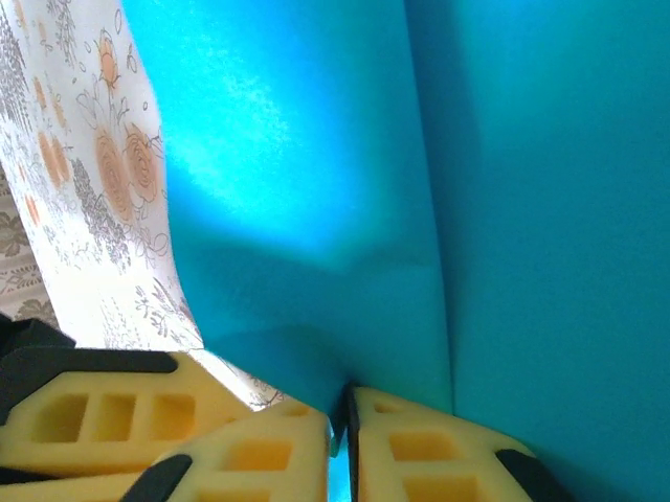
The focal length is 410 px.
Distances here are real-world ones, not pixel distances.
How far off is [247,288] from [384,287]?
2.8 centimetres

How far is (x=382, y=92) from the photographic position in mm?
60

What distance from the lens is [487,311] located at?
0.061 metres

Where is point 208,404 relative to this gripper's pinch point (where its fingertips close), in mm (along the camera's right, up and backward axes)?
(-32, -1, -5)

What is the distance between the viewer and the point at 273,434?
70 mm

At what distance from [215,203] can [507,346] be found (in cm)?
5.7

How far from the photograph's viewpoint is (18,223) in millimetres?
613

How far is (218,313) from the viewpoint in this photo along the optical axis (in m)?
0.084

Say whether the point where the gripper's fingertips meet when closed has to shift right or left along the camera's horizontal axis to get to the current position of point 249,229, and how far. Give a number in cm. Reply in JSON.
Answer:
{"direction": "left", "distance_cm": 1.8}

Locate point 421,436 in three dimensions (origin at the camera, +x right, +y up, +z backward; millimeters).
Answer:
(14, -32, -71)

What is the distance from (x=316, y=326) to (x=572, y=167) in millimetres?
53

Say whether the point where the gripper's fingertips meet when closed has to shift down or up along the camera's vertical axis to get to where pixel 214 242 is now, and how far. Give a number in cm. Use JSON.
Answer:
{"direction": "up", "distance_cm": 3.7}

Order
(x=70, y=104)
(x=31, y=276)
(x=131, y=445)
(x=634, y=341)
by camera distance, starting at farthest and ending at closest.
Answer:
1. (x=31, y=276)
2. (x=70, y=104)
3. (x=131, y=445)
4. (x=634, y=341)

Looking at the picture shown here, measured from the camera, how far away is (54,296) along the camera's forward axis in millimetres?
532

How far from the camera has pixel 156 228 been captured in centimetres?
16.2

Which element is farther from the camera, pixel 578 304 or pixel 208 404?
pixel 208 404

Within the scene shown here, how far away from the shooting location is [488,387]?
65 mm

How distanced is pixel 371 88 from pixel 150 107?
10.1 centimetres

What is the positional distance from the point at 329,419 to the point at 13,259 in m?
0.728

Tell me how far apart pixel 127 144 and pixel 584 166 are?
0.162 meters

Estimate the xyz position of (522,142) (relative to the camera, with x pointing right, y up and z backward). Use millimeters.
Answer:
(23, 13, -50)

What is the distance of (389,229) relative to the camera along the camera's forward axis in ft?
0.219

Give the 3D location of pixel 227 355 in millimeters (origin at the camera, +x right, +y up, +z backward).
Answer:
(-23, -22, -86)

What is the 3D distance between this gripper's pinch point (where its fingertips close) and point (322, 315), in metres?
0.027

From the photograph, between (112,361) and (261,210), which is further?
(112,361)

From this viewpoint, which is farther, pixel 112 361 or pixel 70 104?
pixel 70 104

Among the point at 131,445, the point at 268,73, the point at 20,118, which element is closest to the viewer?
the point at 268,73
